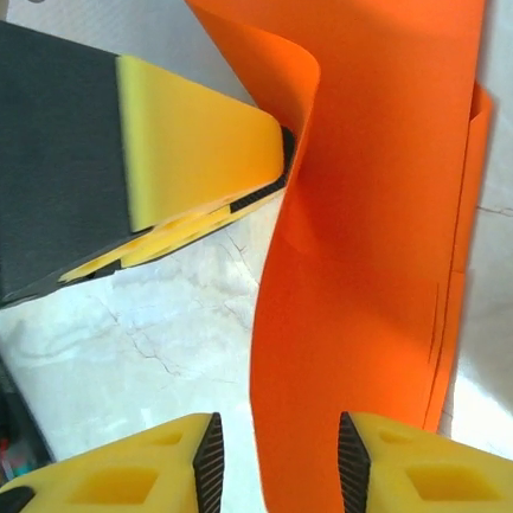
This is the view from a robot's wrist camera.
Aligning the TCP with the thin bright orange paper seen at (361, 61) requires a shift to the right.
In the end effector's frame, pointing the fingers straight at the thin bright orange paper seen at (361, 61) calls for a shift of 2.0 centimetres right and 6.6 centimetres up.
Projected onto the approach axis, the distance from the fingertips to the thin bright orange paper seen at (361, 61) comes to 5.5 centimetres.
